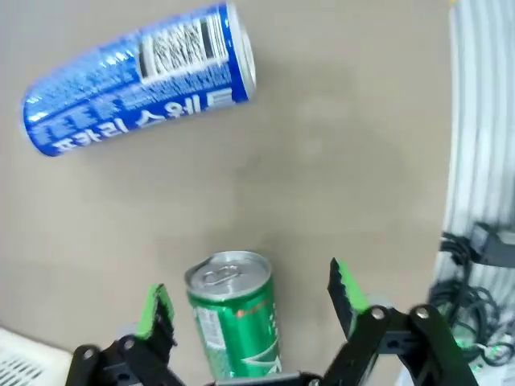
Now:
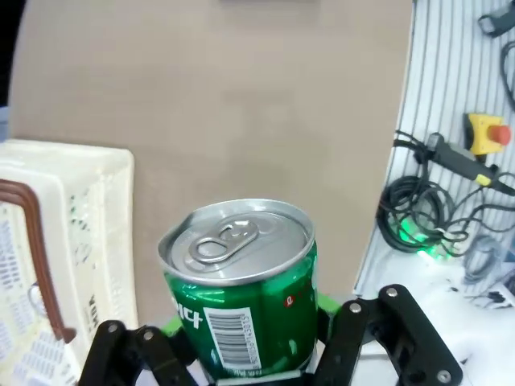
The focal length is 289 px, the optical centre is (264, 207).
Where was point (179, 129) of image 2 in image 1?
[107, 332]
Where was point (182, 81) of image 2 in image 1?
[85, 277]
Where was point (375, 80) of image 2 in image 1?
[388, 236]
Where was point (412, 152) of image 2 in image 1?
[450, 253]
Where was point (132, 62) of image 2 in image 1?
[27, 247]
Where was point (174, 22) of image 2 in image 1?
[45, 188]
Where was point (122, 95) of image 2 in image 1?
[35, 287]
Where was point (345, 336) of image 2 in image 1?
on the gripper
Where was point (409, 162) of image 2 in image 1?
[446, 266]
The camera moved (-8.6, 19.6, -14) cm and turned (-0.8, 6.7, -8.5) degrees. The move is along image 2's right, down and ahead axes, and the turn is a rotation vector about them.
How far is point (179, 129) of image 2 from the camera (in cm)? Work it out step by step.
Match in image 1: (107, 332)
Lens distortion: too large to triangulate
Depth by eye ≈ 35.8 cm
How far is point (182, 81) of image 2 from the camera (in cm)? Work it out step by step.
Match in image 1: (85, 277)
Lens distortion: too large to triangulate
Depth by eye ≈ 34.0 cm
